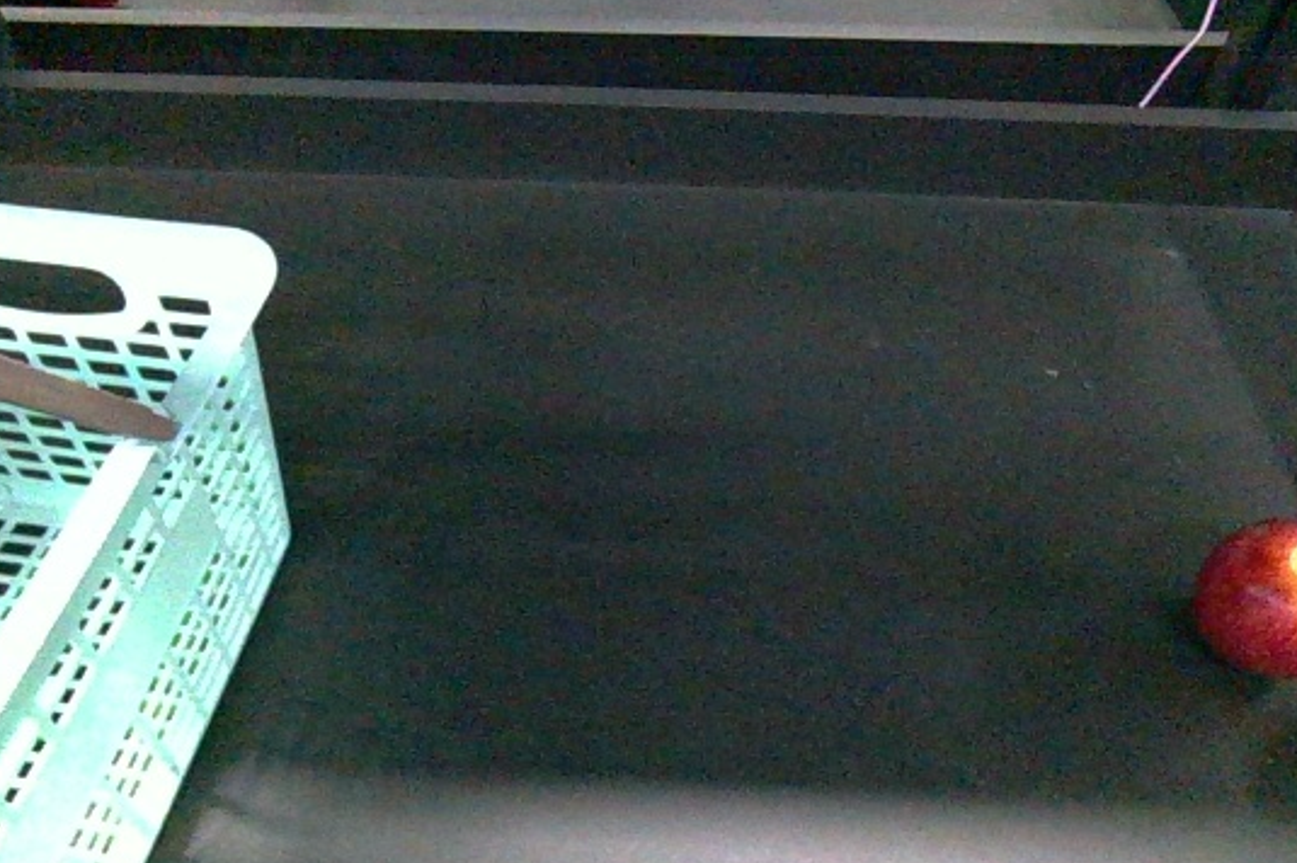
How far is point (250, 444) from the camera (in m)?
0.49
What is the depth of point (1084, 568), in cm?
61.5
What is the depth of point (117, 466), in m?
0.34
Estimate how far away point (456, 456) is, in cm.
65.2
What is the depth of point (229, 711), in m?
0.49
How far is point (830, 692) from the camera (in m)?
0.53
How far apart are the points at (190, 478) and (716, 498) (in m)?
0.33
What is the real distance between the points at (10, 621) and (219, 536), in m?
0.16
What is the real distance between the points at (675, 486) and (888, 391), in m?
0.17
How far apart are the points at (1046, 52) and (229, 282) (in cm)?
105.1
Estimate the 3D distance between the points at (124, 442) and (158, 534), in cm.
6.0
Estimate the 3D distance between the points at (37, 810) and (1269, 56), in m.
0.95
